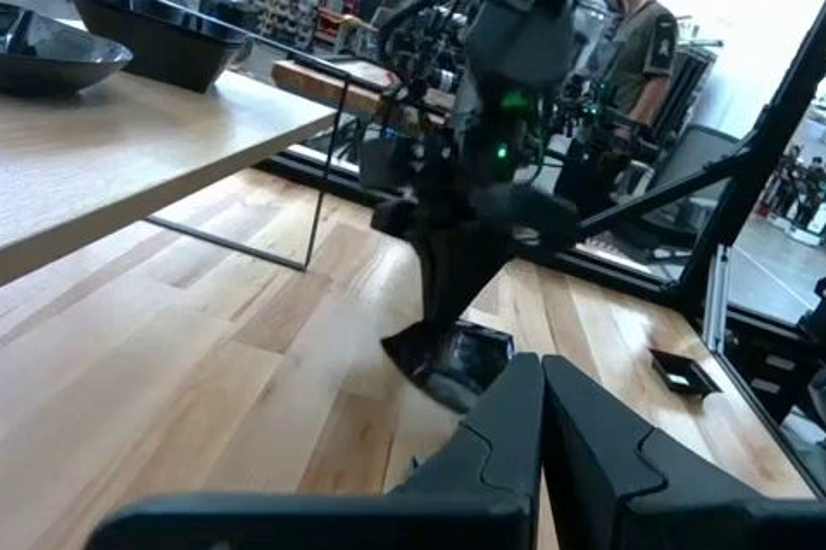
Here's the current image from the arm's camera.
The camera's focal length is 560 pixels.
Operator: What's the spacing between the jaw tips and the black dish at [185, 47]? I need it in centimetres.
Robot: 34.3
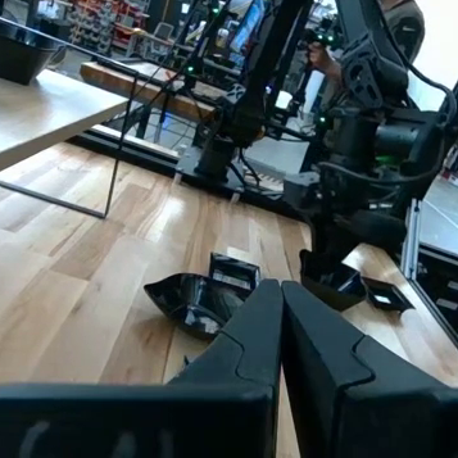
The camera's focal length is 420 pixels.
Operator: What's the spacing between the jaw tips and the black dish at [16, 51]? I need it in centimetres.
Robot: 34.3
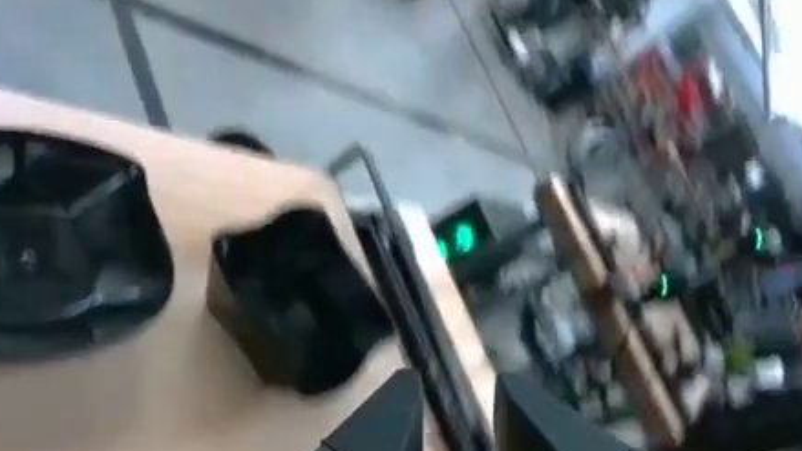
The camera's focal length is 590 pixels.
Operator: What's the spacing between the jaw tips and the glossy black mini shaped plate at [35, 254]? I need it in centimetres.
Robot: 17.8
